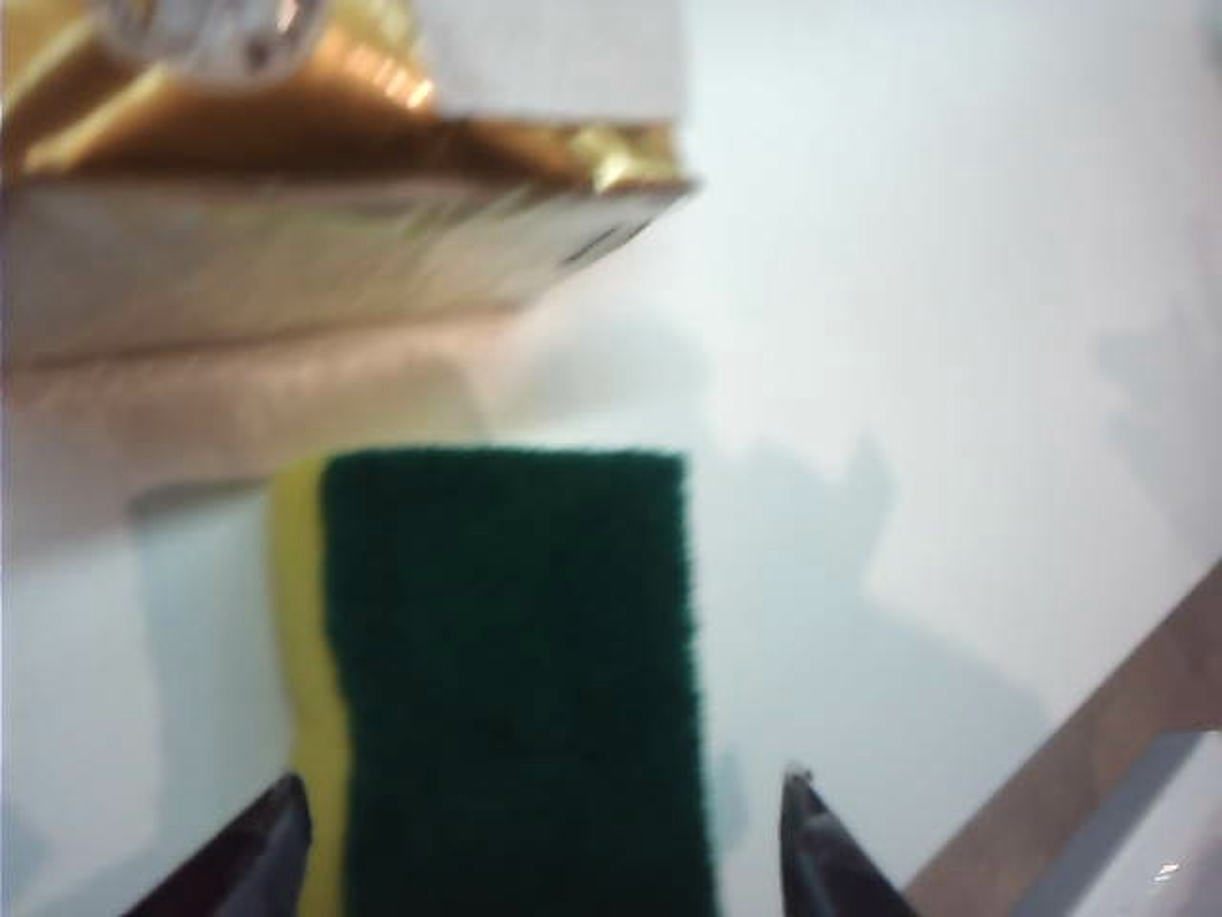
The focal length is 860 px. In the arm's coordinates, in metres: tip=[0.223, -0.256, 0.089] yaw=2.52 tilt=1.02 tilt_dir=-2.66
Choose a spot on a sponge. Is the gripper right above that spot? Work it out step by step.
Sponge: pixel (506, 669)
Spot straight below the gripper: (375, 798)
Gap right in the picture: about 0.015 m
Gap up in the picture: about 0.019 m
Picture right, in the arm's axes = (cos(yaw), sin(yaw)) = (cos(2.52), sin(2.52)) = (-0.813, 0.582)
Picture up, in the arm's axes = (-sin(yaw), cos(yaw)) = (-0.582, -0.813)
Move = gap right * picture right + gap up * picture up = 0.015 * (-0.813, 0.582) + 0.019 * (-0.582, -0.813) = (-0.023, -0.007) m
Goal = tip + move = (0.223, -0.256) + (-0.023, -0.007) = (0.200, -0.263) m
Length of the move = sqrt((-0.023)^2 + (-0.007)^2) = 0.024 m
Lined up (within 0.02 m)? 0.024 >= 0.02, so no
